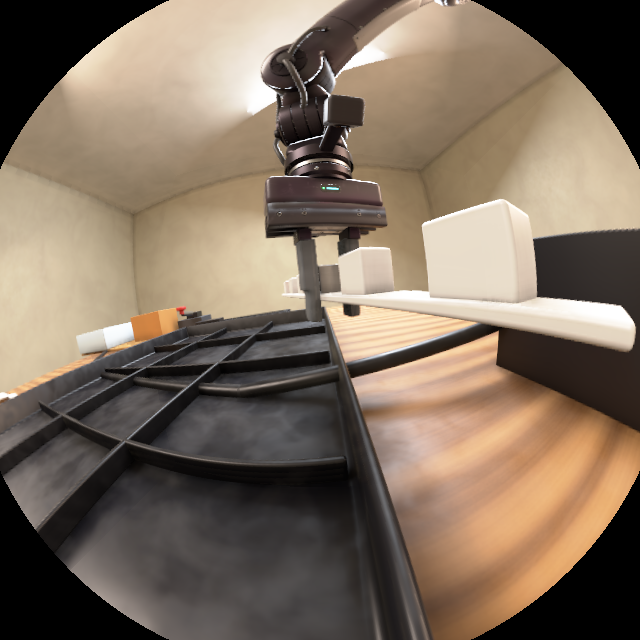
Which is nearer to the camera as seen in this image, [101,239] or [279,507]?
[279,507]

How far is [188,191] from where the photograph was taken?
2.150m

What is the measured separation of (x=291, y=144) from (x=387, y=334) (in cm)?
33.9

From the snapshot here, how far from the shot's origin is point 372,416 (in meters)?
0.151

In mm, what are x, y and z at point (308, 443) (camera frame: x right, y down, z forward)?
(-7, 80, 122)

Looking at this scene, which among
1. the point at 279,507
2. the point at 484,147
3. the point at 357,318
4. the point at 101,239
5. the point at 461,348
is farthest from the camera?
the point at 101,239

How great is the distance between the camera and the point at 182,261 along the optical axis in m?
2.291

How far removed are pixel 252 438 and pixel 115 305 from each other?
305.8 cm

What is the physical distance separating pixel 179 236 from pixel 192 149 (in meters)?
1.199

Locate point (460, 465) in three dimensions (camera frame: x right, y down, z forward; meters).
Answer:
(0.078, 0.081, 0.081)

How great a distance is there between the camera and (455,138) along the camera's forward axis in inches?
58.07

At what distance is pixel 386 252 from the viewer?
11.7 centimetres

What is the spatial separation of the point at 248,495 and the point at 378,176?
321.0 cm

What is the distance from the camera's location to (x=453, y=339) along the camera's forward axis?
163 mm

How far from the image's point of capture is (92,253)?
4.461ft

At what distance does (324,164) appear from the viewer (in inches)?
5.88

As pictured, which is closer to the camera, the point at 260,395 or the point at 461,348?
the point at 260,395

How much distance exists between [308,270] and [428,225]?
0.129m

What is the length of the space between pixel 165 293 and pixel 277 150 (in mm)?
2947

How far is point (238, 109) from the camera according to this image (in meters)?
1.051

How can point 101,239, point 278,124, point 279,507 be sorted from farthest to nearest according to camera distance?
point 101,239
point 278,124
point 279,507

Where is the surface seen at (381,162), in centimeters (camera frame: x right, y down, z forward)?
(83.5, -213.8, 226.2)

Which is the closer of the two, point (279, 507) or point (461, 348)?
point (279, 507)
